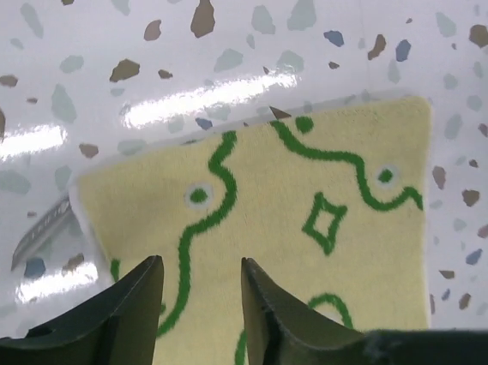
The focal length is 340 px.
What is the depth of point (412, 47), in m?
0.243
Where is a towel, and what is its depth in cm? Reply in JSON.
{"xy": [313, 196], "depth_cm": 24.1}
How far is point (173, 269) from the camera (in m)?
0.225
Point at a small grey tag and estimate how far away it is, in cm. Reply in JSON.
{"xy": [35, 237], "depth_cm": 20.4}
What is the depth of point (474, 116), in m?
0.268
